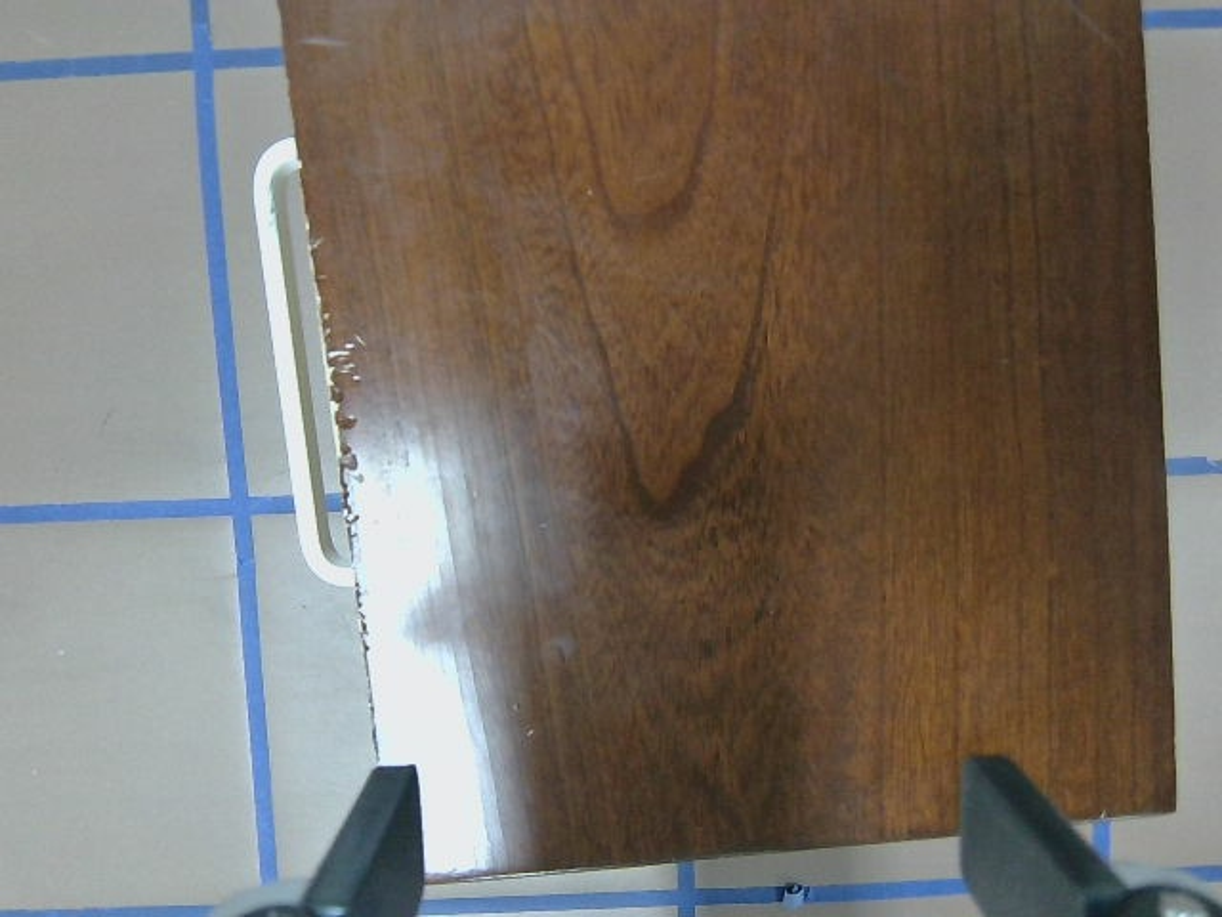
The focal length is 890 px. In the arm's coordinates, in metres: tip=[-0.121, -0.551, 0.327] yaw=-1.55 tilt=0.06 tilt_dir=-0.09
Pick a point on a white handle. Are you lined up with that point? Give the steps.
White handle: at (277, 167)
Spot straight below the gripper: (655, 621)
Offset right in the image ≈ -0.133 m
Offset up in the image ≈ 0.161 m
Image right, in the arm's axes = (cos(yaw), sin(yaw)) = (cos(-1.55), sin(-1.55)) = (0.021, -1.000)
Image up, in the arm's axes = (-sin(yaw), cos(yaw)) = (1.000, 0.021)
Move = offset right × image right + offset up × image up = -0.133 × (0.021, -1.000) + 0.161 × (1.000, 0.021) = (0.158, 0.136) m
Target = tip + move = (-0.121, -0.551) + (0.158, 0.136) = (0.037, -0.415) m
Length of the move = √(0.158² + 0.136²) = 0.208 m
Lined up (within 0.02 m)? 0.208 ≥ 0.02, so no
